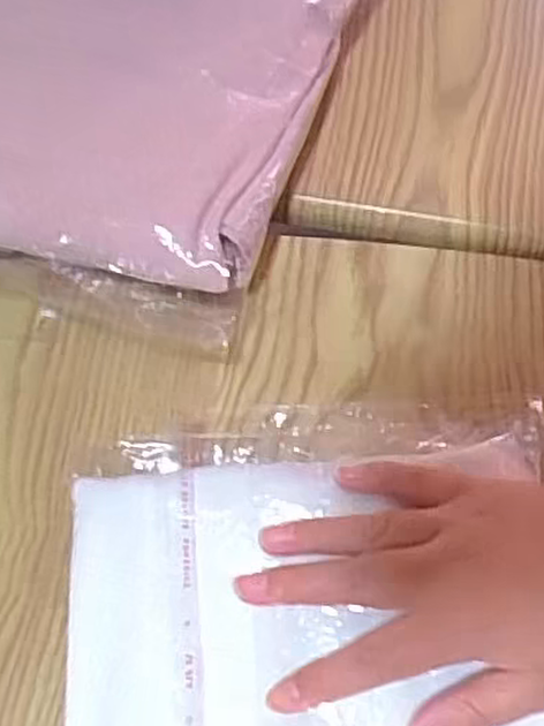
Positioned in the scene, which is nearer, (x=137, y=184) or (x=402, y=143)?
(x=137, y=184)

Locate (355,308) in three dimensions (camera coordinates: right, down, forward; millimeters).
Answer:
(42, -26, 416)

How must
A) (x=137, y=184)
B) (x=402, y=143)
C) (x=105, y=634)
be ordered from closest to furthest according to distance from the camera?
1. (x=105, y=634)
2. (x=137, y=184)
3. (x=402, y=143)

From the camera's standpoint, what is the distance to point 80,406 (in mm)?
393

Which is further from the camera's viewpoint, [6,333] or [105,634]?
[6,333]

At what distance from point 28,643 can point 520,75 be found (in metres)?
0.39

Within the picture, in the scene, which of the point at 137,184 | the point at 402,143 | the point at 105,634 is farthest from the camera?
the point at 402,143

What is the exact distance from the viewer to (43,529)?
36.4 cm

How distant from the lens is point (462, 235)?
0.44 meters

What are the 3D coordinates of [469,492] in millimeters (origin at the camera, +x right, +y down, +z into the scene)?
(78, 51, 321)

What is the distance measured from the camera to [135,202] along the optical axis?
0.39 meters

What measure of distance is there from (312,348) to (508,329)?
98 mm

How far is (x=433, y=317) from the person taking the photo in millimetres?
415

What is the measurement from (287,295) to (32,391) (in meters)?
0.13

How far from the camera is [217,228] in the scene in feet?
1.28

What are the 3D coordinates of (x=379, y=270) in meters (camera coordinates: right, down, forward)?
(0.056, -0.046, 0.428)

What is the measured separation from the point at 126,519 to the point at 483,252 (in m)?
0.23

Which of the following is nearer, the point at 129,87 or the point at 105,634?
the point at 105,634

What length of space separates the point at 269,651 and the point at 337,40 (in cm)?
31.6

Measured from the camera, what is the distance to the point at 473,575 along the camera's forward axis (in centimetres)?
28.8

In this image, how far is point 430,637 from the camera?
284 mm

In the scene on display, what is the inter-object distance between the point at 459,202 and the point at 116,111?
0.17m

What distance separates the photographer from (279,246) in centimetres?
43.4
